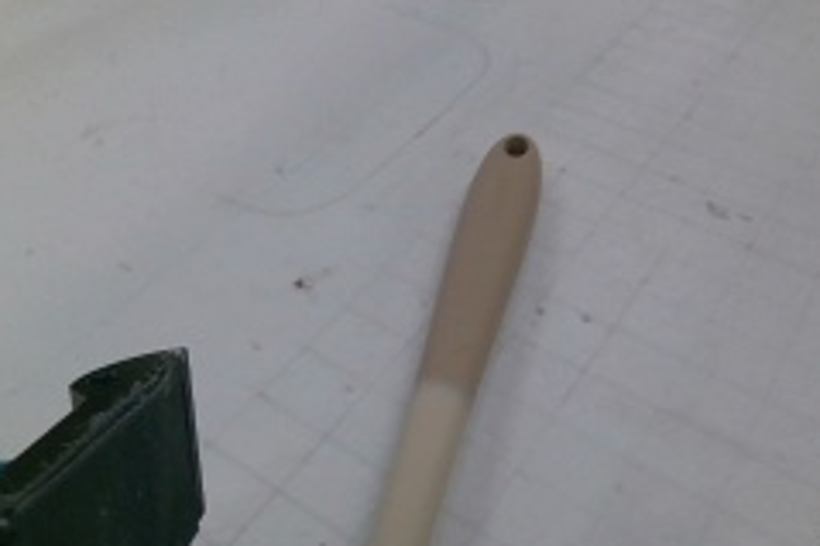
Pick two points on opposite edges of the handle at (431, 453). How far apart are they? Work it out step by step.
Actual size: about 1.7 cm
Opposite edges: (396, 443), (455, 460)
Size in pixels = sqrt((455 - 396)^2 + (460 - 443)^2) = 61 px
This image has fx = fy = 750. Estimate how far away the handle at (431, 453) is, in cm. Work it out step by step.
Distance = focal length * actual size / size in pixels = 750 * 1.7 / 61 = 20.9 cm
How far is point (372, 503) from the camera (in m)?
0.189
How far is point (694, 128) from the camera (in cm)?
29.4
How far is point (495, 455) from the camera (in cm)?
19.8
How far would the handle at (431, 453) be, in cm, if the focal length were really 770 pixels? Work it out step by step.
Distance = focal length * actual size / size in pixels = 770 * 1.7 / 61 = 21.5 cm
